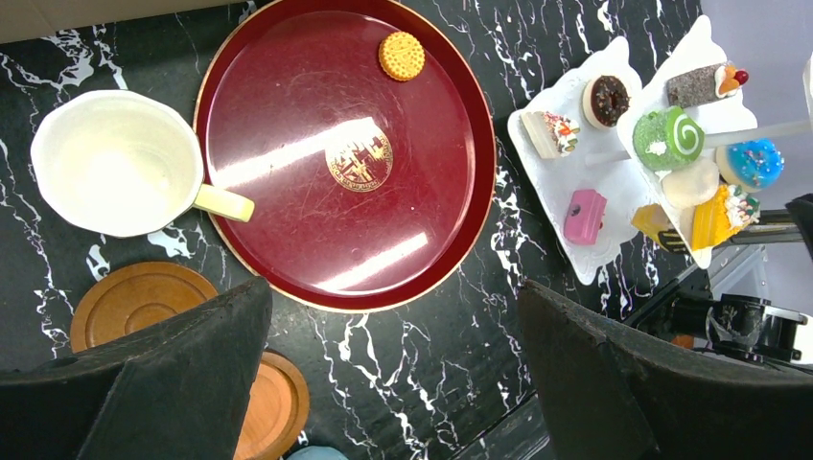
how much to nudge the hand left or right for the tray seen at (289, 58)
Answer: To line the gripper up with the tray seen at (289, 58), it needs to move 9.8 cm left.
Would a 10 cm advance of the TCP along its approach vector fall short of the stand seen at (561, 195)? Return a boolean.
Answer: True
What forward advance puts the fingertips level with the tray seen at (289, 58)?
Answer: Along where the gripper points, the separation between its tips and the tray seen at (289, 58) is 28.3 cm.
